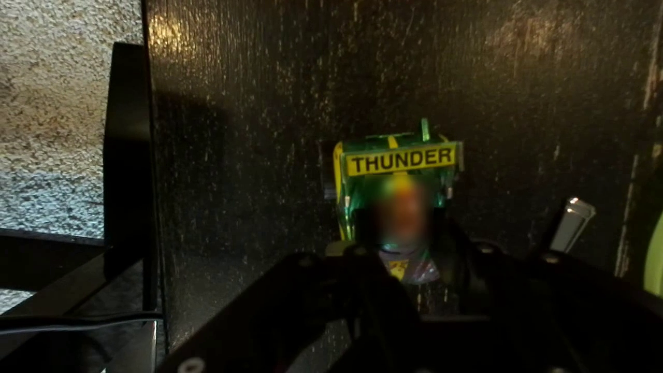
- Determine the distance from the surface at (495, 103) to the toy seen at (401, 161).
- 8.0 cm
- Determine the distance from the surface at (368, 97) to the surface at (176, 246).
- 13.7 cm
- Determine the distance from the surface at (421, 267) to the surface at (453, 205).
- 5.4 cm
- Determine the distance from the surface at (369, 28) to the surface at (453, 281).
- 13.2 cm
- quick q: the surface at (453, 281) farther from cam than the surface at (369, 28)? Answer yes or no.
- No
- what depth is the surface at (368, 97) at
- 20.3 cm
- Compute the depth of the toy seen at (401, 161) in camera coordinates.
- 16.2 cm
- Please tell me the depth of the surface at (176, 246) as seen from the camera.
- 21.8 cm
